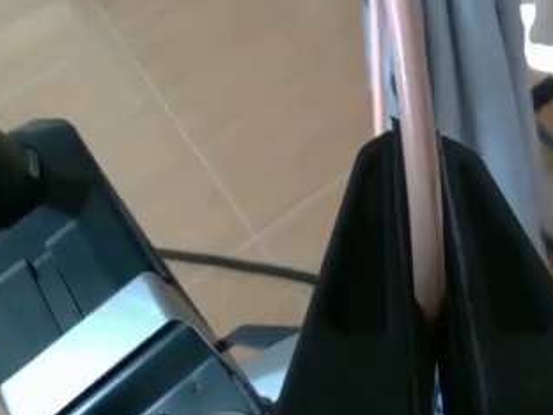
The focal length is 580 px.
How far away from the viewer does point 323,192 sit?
1209mm

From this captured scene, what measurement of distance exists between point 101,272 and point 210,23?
115.6 centimetres

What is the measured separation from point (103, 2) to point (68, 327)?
142.1 cm

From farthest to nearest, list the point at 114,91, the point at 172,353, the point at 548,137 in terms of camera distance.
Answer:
the point at 114,91 > the point at 548,137 > the point at 172,353

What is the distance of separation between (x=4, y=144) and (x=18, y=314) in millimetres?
135

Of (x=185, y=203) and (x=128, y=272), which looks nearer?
(x=128, y=272)

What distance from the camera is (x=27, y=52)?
1.699 meters

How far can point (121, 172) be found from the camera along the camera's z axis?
1.416 m

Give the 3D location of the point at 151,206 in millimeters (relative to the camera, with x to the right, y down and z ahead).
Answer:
(-271, -3, 1346)

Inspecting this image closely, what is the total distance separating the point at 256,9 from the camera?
1481 millimetres

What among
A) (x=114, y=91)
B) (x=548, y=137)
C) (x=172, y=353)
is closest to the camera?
(x=172, y=353)

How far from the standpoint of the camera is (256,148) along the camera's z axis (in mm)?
1312

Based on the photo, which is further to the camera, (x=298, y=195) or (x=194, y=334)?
(x=298, y=195)

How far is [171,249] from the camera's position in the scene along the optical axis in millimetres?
1283

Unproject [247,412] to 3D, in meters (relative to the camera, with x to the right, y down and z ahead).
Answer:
(-0.019, 0.146, 0.427)

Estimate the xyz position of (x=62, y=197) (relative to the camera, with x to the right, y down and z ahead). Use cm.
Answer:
(-17.7, -0.9, 52.3)

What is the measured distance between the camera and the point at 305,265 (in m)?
1.160

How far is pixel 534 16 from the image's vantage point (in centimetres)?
111.4

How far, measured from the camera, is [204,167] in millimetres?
1337

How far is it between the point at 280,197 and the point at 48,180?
73.6 cm

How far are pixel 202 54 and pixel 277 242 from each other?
56.5cm

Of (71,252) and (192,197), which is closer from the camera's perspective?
(71,252)

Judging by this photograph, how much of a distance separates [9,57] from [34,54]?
3.09 inches
